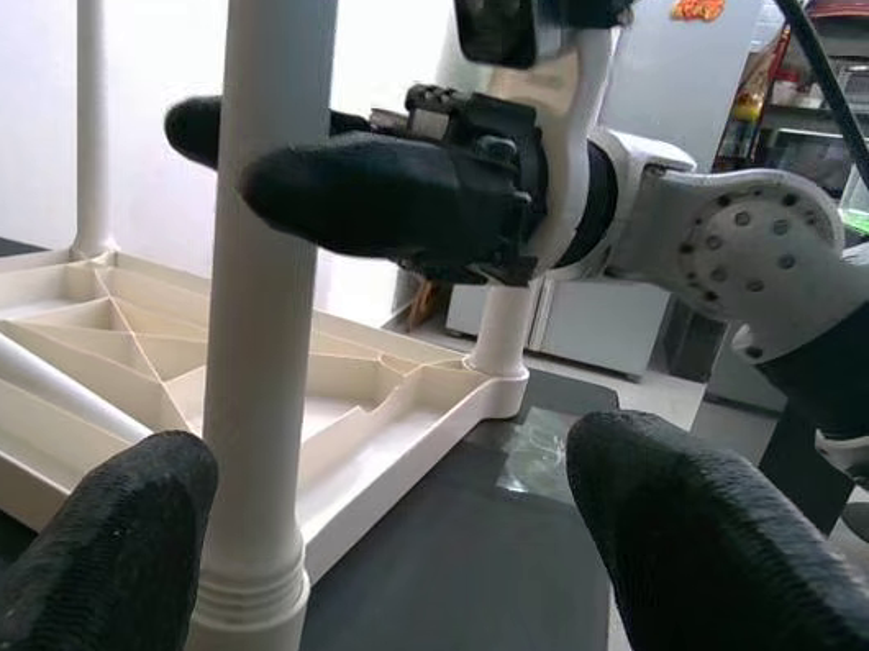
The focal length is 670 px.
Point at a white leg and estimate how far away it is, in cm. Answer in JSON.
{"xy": [248, 620], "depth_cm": 24.5}
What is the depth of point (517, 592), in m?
0.334
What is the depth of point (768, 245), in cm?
24.0
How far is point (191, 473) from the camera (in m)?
0.090
